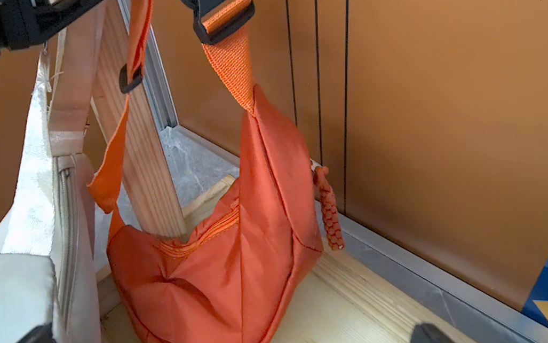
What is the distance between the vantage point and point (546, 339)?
38.7 cm

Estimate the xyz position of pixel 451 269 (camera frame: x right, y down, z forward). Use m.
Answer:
(0.197, 0.101, 0.445)

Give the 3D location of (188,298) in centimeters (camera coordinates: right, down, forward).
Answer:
(-8.3, 10.9, 33.8)

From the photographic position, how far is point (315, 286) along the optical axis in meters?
0.41

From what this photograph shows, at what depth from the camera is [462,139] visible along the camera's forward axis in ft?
1.13

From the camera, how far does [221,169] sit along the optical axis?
57.6 cm

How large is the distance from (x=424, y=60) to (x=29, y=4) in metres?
0.30

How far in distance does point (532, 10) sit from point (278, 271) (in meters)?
0.24

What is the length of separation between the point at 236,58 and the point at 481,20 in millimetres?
191

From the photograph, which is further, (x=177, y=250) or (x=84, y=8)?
(x=177, y=250)

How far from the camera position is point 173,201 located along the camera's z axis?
39.1cm

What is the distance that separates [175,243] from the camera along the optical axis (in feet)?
1.32

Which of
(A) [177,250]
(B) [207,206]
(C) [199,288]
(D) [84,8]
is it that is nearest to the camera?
(D) [84,8]

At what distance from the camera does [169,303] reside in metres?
0.34

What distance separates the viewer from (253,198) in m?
0.25

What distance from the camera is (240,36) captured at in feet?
0.72

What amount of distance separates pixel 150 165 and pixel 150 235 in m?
0.08

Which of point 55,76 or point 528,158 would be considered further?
point 528,158

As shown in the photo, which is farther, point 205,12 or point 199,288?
point 199,288

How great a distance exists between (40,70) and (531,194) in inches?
15.64

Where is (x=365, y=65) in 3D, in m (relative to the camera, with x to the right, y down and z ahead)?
(0.089, -0.100, 0.366)

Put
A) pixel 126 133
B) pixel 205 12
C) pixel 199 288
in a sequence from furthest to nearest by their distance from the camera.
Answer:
pixel 199 288, pixel 126 133, pixel 205 12

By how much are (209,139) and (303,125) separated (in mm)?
257
